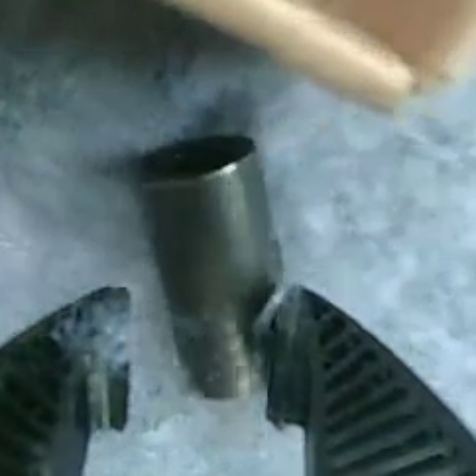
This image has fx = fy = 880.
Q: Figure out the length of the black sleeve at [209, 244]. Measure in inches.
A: close to 1.4 inches
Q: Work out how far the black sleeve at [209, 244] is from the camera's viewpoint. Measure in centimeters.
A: Estimated at 11.8 centimeters.
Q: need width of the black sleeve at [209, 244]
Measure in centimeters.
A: That'd be about 1.7 centimeters.
